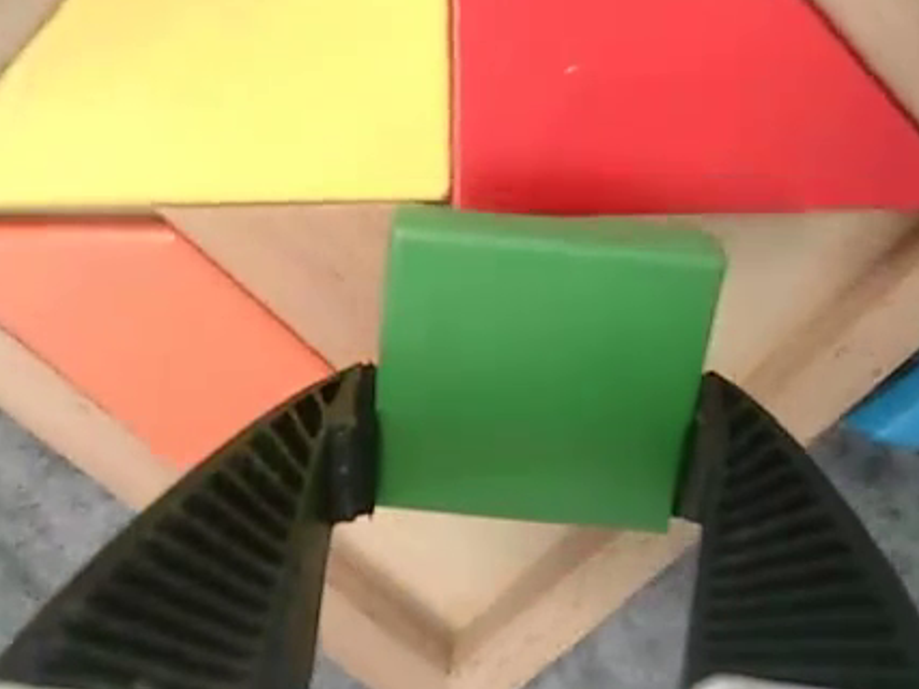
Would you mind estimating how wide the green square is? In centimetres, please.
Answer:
Something like 3.5 centimetres.
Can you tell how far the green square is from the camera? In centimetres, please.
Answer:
That's 11.0 centimetres.
